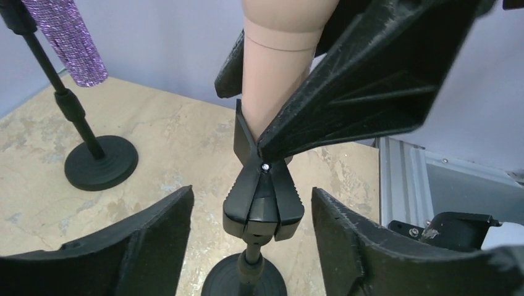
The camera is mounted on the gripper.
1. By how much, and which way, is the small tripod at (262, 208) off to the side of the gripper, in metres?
0.006 m right
